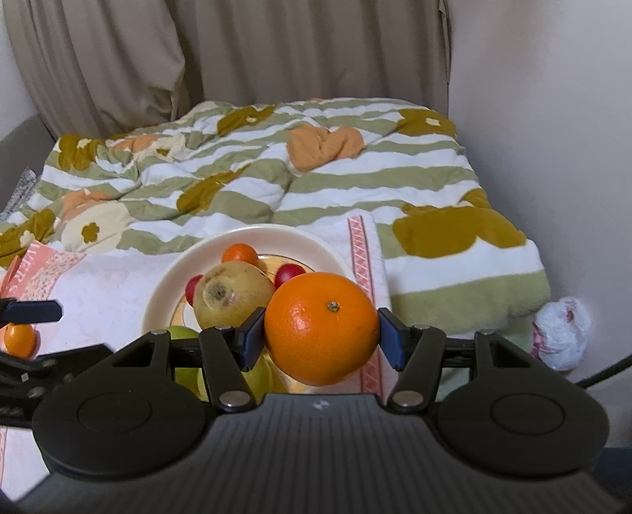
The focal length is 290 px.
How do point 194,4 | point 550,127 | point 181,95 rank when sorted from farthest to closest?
point 181,95
point 194,4
point 550,127

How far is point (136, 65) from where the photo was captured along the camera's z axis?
3.047 feet

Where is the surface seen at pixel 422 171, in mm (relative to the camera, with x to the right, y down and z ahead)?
(249, -173, 674)

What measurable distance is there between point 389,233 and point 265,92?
3.506 ft

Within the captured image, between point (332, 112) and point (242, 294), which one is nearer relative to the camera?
point (242, 294)

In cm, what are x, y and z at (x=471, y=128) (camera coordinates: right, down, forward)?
(54.7, -41.2, 90.7)

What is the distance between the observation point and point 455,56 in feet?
2.854

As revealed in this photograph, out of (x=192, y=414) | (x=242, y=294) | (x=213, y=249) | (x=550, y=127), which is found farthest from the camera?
(x=550, y=127)

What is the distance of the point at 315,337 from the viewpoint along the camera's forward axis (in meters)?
0.111

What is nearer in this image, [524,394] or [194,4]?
[524,394]

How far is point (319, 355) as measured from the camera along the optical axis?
11.0cm

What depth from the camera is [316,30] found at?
98.7cm

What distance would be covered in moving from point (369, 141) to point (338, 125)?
0.553 ft

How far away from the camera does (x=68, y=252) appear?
0.402 meters

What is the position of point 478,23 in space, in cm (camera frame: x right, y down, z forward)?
(50.1, -69.2, 63.2)

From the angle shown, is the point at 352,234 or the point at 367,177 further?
the point at 367,177

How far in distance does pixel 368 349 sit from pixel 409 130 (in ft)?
2.801

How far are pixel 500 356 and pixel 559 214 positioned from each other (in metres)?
0.665

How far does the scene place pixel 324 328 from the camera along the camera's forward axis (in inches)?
4.41

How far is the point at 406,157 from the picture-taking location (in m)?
0.724

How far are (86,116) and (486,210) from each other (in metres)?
1.762

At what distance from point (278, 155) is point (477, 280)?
556mm

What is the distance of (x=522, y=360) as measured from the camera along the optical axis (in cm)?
6.5
